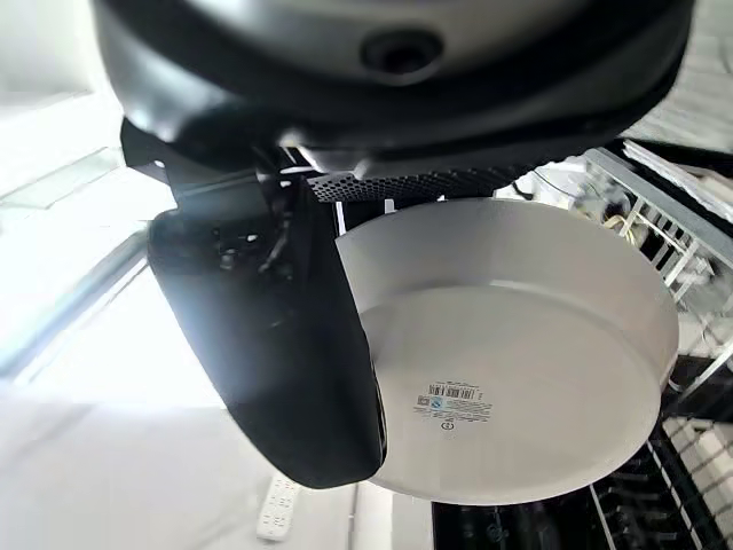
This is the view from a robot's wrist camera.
Q: Please report the distance between the lens and the surface at (x=293, y=529).
Options: 486 mm | 856 mm
A: 856 mm
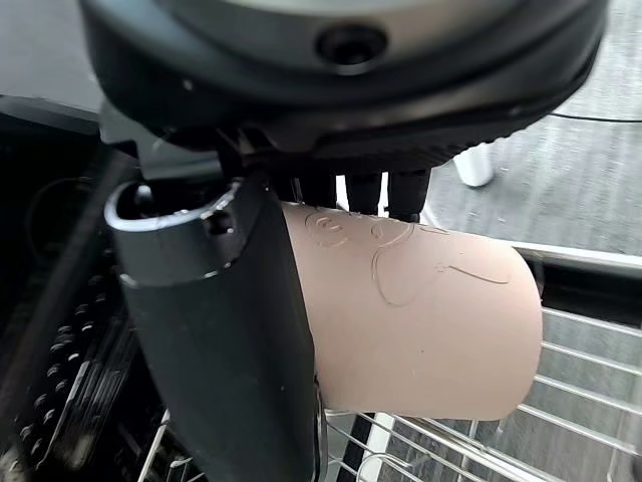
Q: Please report the distance between the lens and the surface at (x=435, y=17).
Options: 137 mm | 18 mm | 70 mm | 36 mm
A: 36 mm
